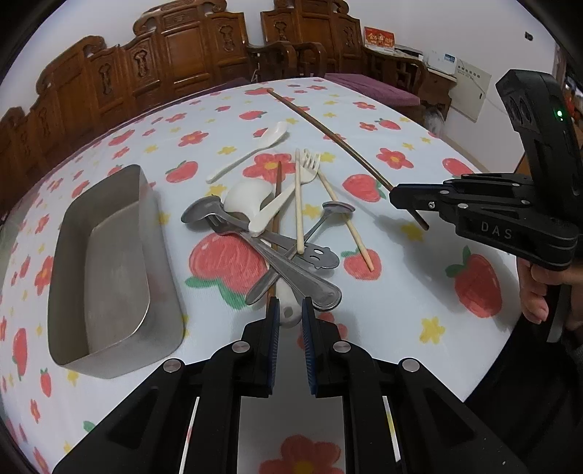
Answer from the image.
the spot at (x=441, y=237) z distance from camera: 20.4 cm
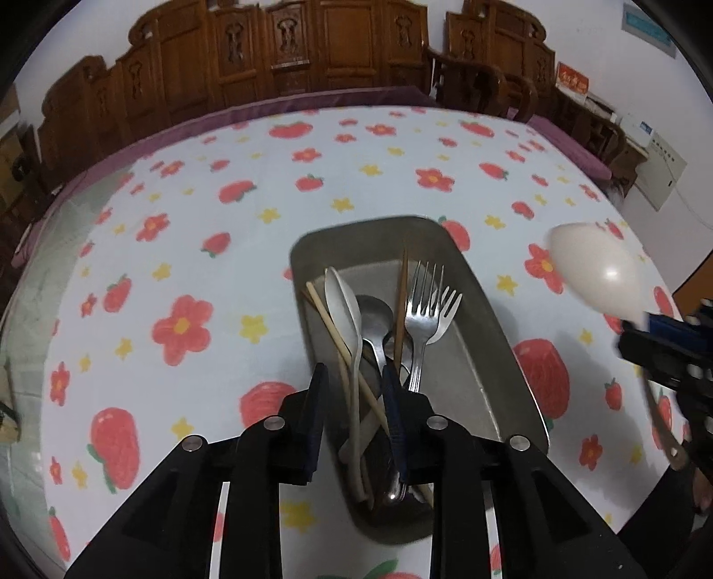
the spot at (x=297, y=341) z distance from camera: 20.9 cm
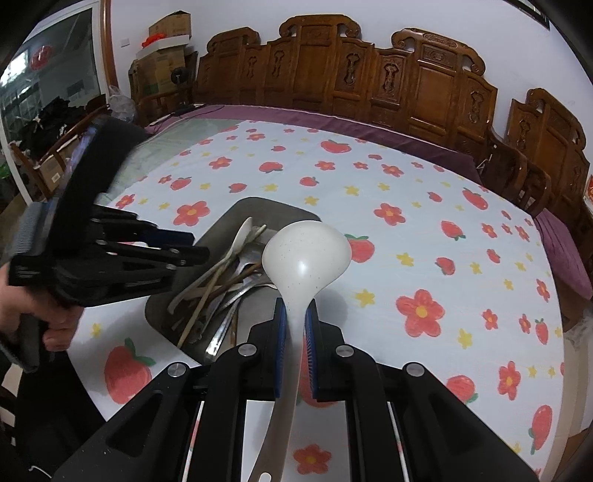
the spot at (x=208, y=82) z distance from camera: 137.9 cm
